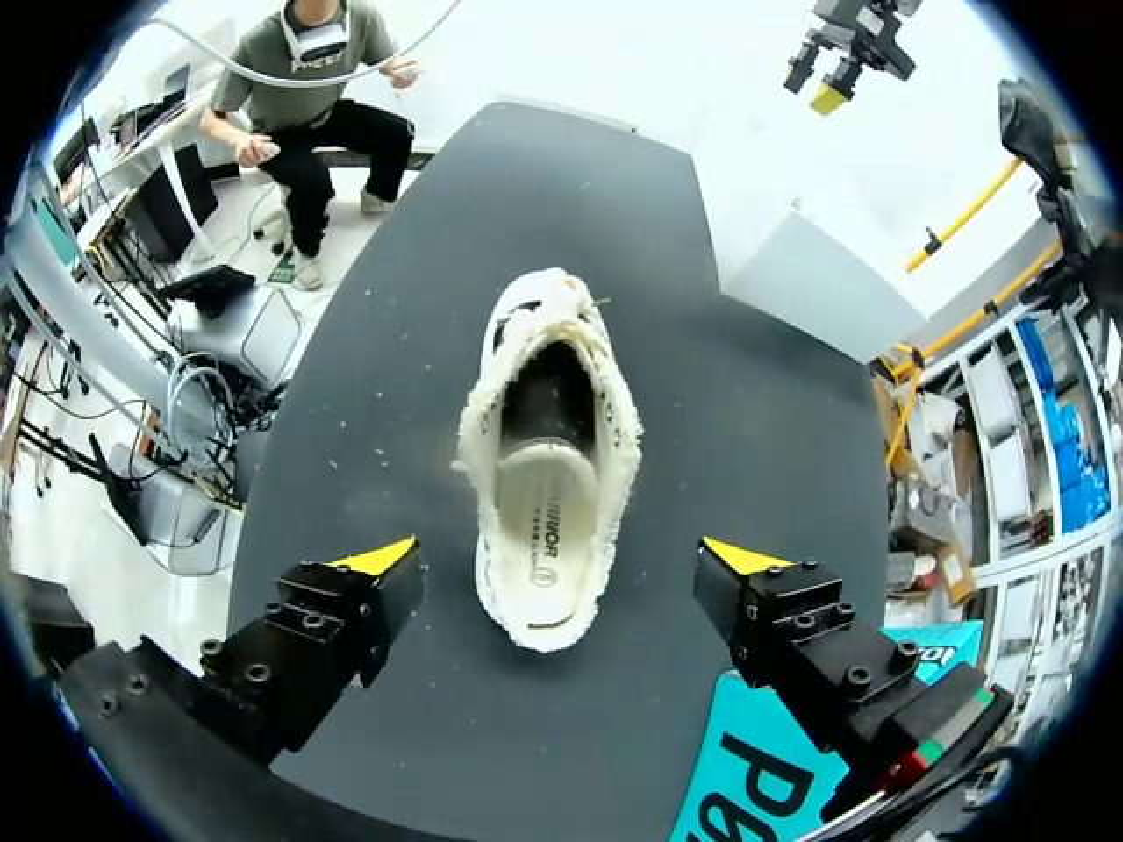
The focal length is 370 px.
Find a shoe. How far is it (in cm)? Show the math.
Pixel: (548, 451)
Edge pixels: (458, 435), (633, 482)
Size in pixels = √((633 - 458)² + (482 - 435)²) = 181 px
Actual size ≈ 8.8 cm
Depth = focal length · actual size / size in pixels = 370 · 8.8 / 181 = 18.0 cm
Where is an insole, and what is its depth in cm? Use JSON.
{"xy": [548, 513], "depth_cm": 22.6}
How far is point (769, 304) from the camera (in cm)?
38.0
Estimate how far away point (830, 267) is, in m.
0.301
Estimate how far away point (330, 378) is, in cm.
25.0
